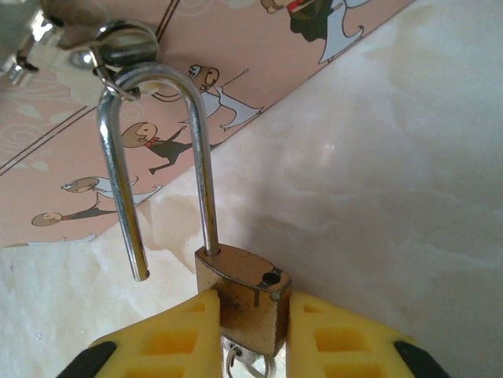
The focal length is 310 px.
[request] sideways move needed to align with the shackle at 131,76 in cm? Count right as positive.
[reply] -2.5
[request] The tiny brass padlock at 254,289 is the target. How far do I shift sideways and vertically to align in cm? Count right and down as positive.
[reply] [-0.1, -1.4]
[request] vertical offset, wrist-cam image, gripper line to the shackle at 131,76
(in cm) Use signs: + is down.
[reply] -6.6
